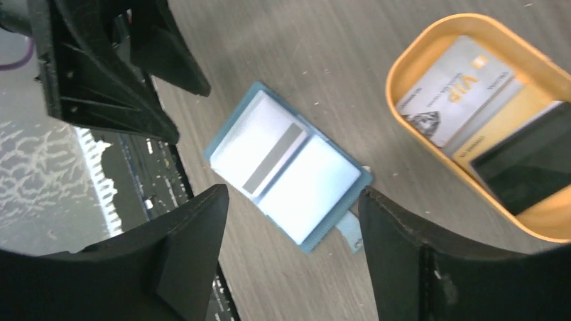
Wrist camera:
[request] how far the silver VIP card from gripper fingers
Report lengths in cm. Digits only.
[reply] 20.4
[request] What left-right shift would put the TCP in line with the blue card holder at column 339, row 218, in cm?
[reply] 4.4 right
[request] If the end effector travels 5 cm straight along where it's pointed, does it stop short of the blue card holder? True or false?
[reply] True
